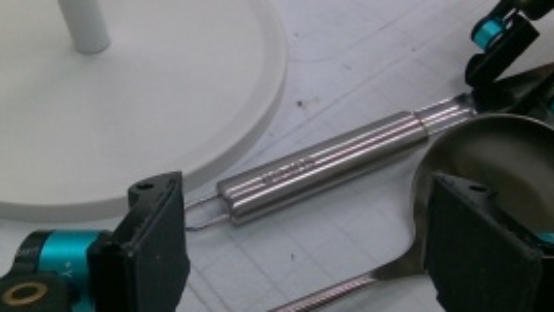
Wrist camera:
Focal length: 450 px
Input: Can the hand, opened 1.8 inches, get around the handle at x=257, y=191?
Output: yep
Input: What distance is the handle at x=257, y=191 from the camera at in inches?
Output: ~8 inches
